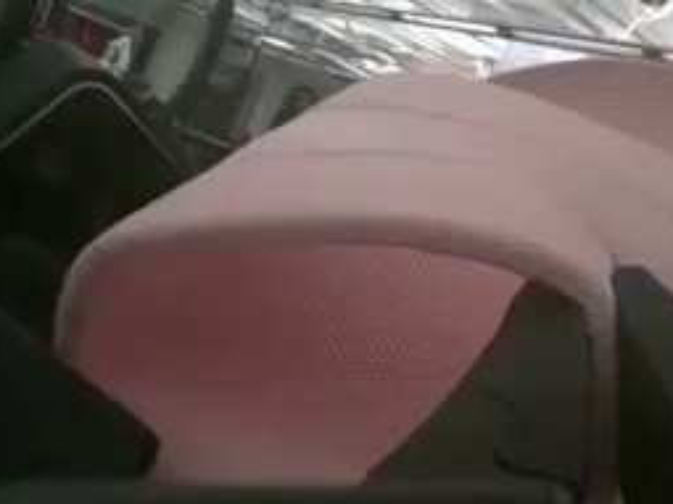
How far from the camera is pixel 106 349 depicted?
146 millimetres

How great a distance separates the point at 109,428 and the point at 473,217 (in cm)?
7.5

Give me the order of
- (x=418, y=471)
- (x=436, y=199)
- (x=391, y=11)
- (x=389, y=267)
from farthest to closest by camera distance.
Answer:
(x=391, y=11) > (x=389, y=267) > (x=436, y=199) > (x=418, y=471)

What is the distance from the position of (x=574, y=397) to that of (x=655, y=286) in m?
0.029

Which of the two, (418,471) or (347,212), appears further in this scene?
(347,212)

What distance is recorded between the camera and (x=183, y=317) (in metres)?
0.145

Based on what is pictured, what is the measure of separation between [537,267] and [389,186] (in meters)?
0.024

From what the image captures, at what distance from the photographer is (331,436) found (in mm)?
145

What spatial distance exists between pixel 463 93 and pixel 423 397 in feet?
0.164

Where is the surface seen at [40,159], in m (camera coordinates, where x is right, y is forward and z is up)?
(-0.071, 0.227, 0.024)

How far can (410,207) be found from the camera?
4.14 inches

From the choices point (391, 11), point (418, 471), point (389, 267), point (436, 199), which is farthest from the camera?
point (391, 11)

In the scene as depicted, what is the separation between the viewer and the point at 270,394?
146 millimetres

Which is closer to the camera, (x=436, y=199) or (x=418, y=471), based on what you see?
(x=418, y=471)

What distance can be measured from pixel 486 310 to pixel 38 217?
133mm

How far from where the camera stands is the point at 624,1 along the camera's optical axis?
15.021ft

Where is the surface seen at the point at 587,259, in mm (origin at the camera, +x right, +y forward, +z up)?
(29, 97, -1)

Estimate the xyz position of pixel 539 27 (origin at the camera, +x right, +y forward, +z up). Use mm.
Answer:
(1223, 4966, 1357)

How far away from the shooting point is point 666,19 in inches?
177.45

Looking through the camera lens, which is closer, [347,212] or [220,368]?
[347,212]

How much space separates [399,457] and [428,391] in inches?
3.18

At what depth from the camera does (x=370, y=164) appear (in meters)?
0.117

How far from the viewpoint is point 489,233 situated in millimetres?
98
